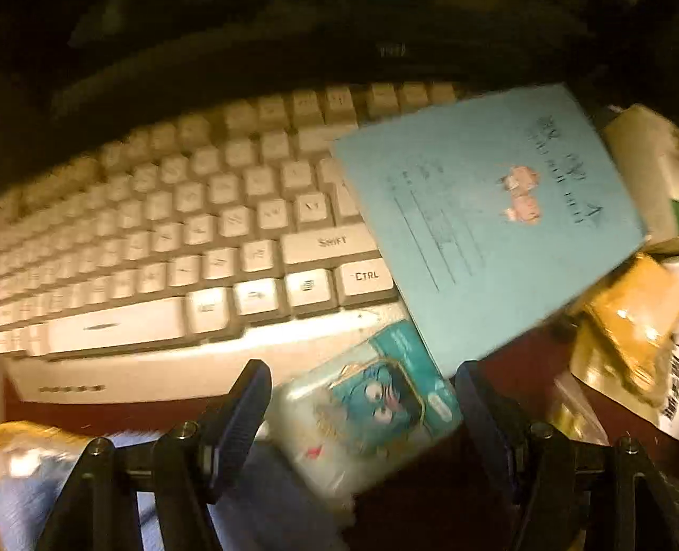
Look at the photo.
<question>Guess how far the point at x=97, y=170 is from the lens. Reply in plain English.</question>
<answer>15.3 centimeters or so.</answer>
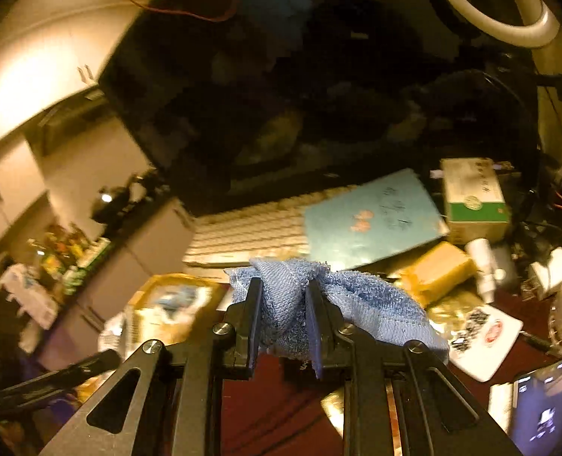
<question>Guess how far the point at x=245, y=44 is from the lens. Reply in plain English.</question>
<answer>23.8 centimeters or so.</answer>
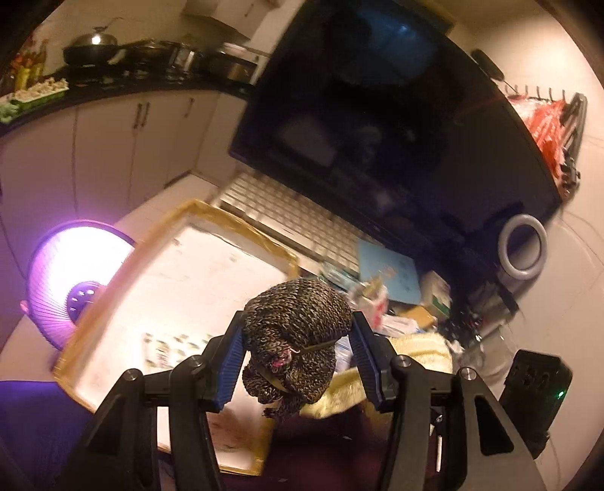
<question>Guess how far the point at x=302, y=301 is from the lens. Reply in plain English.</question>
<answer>11.2 centimeters or so.</answer>
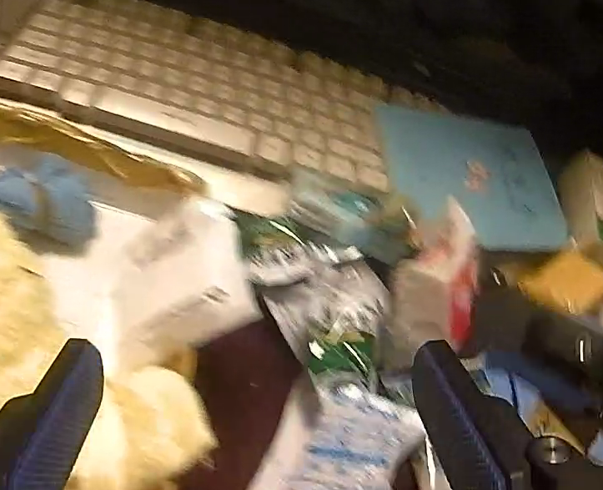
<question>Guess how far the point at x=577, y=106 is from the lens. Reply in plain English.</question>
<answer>40.0 centimeters or so.</answer>
